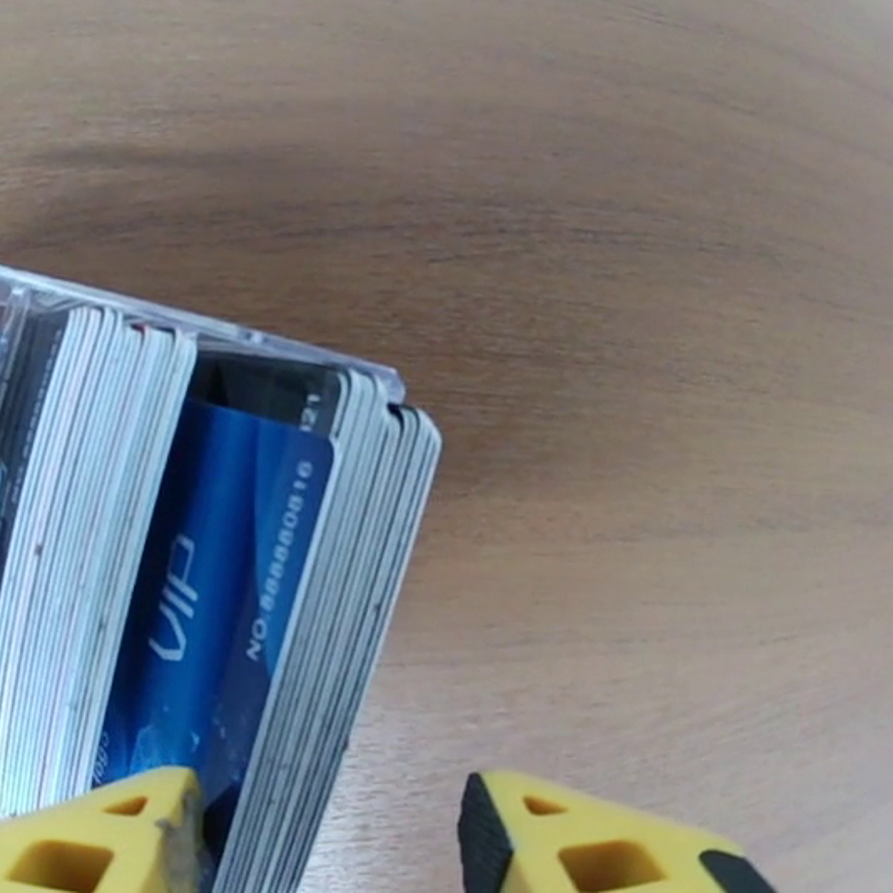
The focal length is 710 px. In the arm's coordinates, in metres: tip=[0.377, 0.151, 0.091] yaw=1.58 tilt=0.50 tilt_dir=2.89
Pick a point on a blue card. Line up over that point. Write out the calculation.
Blue card: pixel (229, 579)
Where the gripper would land: (324, 626)
Error right in the image ≈ -0.019 m
Error up in the image ≈ 0.027 m
Image right, in the arm's axes = (cos(yaw), sin(yaw)) = (cos(1.58), sin(1.58)) = (-0.009, 1.000)
Image up, in the arm's axes = (-sin(yaw), cos(yaw)) = (-1.000, -0.009)
Move = error right × image right + error up × image up = -0.019 × (-0.009, 1.000) + 0.027 × (-1.000, -0.009) = (-0.027, -0.019) m
Goal = tip + move = (0.377, 0.151) + (-0.027, -0.019) = (0.350, 0.132) m
Length of the move = √((-0.027)² + (-0.019)²) = 0.033 m
Lined up already (within 0.02 m)? 0.033 ≥ 0.02, so no
